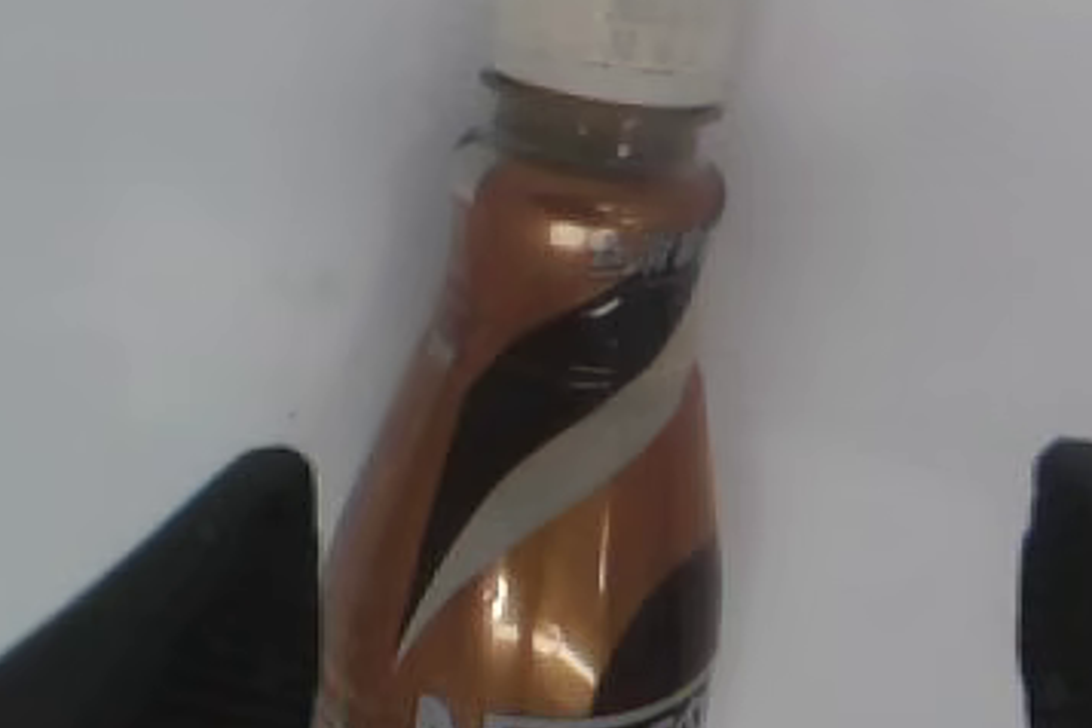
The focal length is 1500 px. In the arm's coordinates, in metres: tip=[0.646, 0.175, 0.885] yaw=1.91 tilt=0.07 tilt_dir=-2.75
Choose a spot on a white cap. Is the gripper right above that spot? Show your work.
White cap: at (604, 16)
Where the gripper would land: (669, 226)
Offset right in the image ~ -0.009 m
Offset up in the image ~ 0.026 m
Image right, in the arm's axes = (cos(yaw), sin(yaw)) = (cos(1.91), sin(1.91)) = (-0.333, 0.943)
Image up, in the arm's axes = (-sin(yaw), cos(yaw)) = (-0.943, -0.333)
Move = offset right * image right + offset up * image up = -0.009 * (-0.333, 0.943) + 0.026 * (-0.943, -0.333) = (-0.022, -0.017) m
New position = tip + move = (0.646, 0.175) + (-0.022, -0.017) = (0.624, 0.158) m
Distance to move = sqrt((-0.022)**2 + (-0.017)**2) = 0.028 m
Lined up (within 0.02 m)? 0.028 >= 0.02, so no
